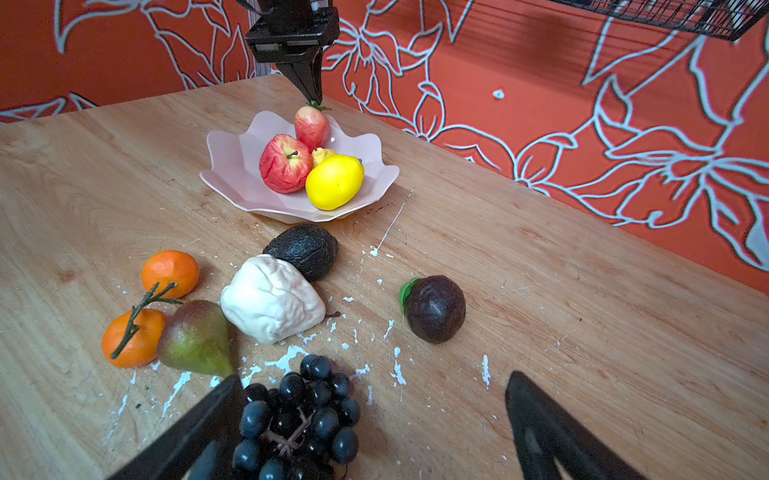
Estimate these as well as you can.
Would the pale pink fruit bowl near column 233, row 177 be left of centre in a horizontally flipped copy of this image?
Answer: no
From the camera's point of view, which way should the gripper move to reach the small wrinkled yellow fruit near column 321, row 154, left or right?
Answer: left
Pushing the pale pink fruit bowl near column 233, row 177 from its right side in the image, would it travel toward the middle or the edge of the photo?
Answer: the edge
